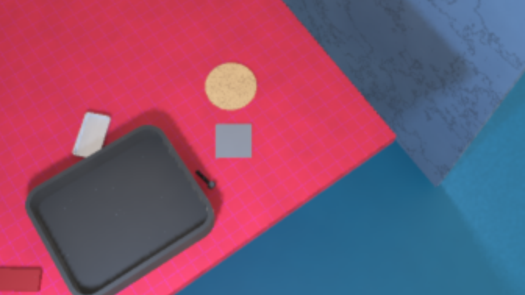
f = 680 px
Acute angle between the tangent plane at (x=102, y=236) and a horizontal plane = 0 degrees
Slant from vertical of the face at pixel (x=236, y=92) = 90 degrees
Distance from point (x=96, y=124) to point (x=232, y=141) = 22.9 cm
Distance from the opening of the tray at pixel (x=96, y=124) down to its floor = 0.9 cm
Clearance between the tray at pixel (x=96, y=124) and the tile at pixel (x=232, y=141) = 17.5 cm
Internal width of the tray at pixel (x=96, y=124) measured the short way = 3.8 cm
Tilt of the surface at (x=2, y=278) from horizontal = 0 degrees
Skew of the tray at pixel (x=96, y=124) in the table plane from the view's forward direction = 13 degrees
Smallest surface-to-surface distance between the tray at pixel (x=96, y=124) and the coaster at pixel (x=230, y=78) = 16.5 cm
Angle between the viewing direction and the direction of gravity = 21 degrees
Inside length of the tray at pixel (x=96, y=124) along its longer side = 7.2 cm
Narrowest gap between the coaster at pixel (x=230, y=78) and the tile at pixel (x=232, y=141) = 2.7 cm
